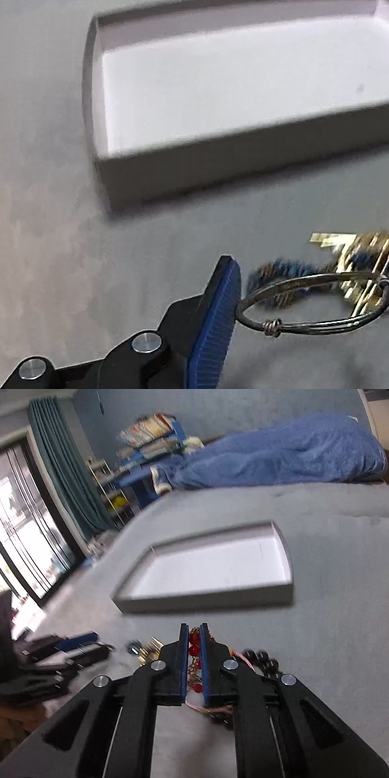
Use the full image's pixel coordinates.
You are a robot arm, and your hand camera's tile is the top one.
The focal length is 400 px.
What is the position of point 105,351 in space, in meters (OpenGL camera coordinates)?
(-0.043, -0.069, -0.168)

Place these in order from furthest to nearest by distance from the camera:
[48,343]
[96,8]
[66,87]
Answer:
[96,8], [66,87], [48,343]

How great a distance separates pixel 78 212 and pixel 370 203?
16.5 centimetres

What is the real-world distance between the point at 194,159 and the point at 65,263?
0.285 ft

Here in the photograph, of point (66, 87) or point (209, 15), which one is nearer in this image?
point (66, 87)

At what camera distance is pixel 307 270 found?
0.183m

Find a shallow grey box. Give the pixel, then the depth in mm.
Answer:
(291,132), 209 mm

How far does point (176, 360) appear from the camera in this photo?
79 mm

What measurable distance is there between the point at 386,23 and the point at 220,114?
0.751ft

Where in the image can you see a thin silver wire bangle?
(311,312)

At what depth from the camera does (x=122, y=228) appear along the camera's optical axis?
21.3 cm

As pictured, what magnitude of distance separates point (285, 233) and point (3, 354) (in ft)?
0.515

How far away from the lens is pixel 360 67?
300 mm

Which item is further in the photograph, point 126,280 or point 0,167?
point 0,167

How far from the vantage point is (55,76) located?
0.324 meters

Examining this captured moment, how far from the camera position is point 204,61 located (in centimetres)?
31.6

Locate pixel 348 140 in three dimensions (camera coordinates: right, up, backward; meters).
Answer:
(0.090, 0.032, -0.225)

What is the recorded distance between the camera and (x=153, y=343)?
81 millimetres

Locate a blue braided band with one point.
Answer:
(282, 273)

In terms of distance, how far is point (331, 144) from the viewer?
22.4 cm
